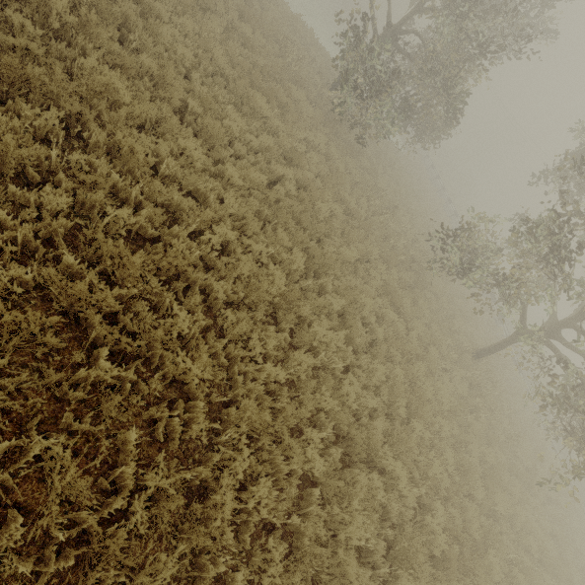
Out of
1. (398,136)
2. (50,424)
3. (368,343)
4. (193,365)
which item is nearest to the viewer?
(50,424)

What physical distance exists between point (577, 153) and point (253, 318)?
55.3 feet

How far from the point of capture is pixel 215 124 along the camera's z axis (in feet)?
23.3

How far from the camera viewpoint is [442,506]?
7177mm

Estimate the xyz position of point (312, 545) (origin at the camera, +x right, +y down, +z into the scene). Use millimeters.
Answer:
(281, 3637, 4444)

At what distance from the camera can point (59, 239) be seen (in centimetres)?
415

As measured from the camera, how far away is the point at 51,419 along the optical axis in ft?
10.8

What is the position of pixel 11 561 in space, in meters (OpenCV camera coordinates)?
(-2.39, 2.29, 2.57)

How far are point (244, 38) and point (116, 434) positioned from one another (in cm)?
1335

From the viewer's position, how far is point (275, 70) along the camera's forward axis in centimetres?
1247

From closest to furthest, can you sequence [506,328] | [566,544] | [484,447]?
[484,447] < [566,544] < [506,328]

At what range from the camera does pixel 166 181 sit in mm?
6008

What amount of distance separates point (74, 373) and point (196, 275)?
7.23 feet

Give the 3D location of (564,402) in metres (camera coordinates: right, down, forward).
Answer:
(8.78, 3.55, 10.25)

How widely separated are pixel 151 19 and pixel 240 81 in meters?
2.48

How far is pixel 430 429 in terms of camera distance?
8.93m

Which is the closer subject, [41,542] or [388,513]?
[41,542]

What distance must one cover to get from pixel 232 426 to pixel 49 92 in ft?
18.9

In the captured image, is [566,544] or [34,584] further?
[566,544]

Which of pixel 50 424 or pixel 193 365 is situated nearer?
pixel 50 424

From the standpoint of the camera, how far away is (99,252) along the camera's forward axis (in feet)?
13.7

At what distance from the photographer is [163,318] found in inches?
188
